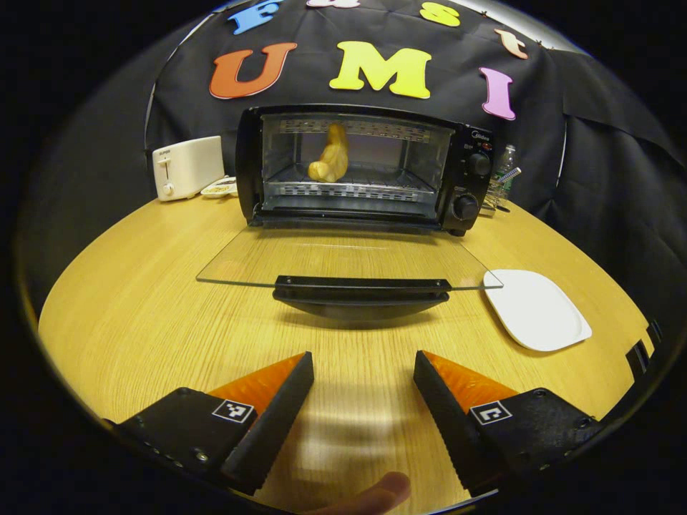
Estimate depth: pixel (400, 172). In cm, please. 45.2 cm.
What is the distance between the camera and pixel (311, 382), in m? 0.132 m.
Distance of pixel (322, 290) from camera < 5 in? No.
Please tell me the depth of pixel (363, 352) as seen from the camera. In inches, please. 6.3 in.
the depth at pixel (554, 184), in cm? 65.9 cm.
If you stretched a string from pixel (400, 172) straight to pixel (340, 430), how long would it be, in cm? 49.7 cm.
